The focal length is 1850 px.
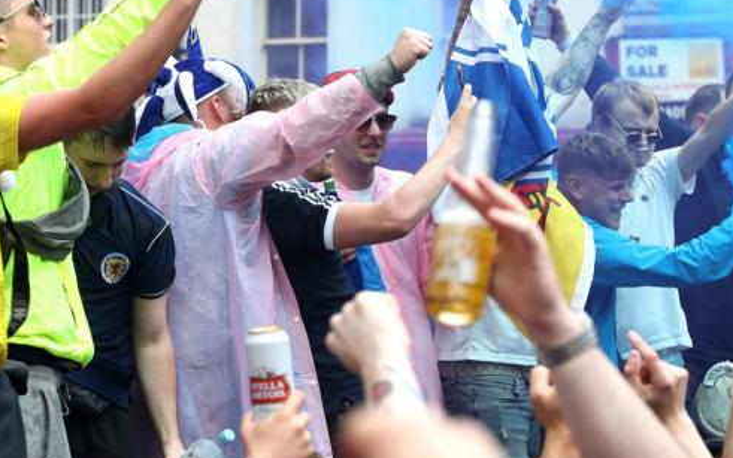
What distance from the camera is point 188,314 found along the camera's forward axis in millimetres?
5009

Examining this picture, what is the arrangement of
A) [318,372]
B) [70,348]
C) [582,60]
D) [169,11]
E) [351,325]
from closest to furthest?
[351,325]
[169,11]
[70,348]
[318,372]
[582,60]

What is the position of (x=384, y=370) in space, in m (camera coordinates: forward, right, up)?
(2.30, 0.02, -0.18)

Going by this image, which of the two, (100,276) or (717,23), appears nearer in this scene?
(100,276)

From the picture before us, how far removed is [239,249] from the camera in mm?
4957

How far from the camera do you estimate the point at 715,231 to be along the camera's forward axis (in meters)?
6.46

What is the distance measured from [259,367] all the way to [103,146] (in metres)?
1.06

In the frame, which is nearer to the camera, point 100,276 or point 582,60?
point 100,276

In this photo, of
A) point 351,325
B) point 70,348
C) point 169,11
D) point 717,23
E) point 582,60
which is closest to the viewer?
point 351,325

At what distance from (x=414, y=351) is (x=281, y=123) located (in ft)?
3.54

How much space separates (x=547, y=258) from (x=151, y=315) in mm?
2585

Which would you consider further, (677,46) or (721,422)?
(677,46)

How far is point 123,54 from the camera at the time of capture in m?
3.57

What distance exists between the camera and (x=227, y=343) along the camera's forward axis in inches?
197

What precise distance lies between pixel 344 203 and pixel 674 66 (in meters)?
8.76

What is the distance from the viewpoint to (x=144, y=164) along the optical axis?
5219 millimetres

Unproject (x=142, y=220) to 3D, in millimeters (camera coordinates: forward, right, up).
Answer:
(4796, -583, 23)

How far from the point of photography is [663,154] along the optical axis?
7.88 meters

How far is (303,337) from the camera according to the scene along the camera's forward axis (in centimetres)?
506

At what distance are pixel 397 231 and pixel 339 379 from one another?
1.88ft

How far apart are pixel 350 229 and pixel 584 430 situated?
8.21ft

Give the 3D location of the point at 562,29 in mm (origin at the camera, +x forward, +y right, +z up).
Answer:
(8062, 850, 870)

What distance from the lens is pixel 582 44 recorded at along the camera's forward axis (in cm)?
801
